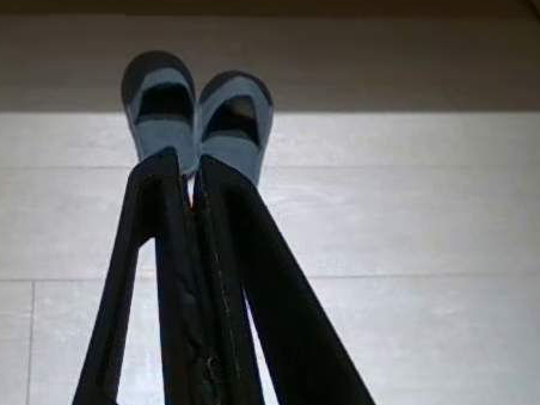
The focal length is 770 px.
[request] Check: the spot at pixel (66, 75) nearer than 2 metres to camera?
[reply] Yes
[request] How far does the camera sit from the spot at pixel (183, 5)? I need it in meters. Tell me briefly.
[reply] That's 1.35 metres.
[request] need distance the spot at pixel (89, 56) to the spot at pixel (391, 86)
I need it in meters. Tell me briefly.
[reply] My estimate is 0.48 metres.
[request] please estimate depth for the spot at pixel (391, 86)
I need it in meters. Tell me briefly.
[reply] Close to 1.27 metres.
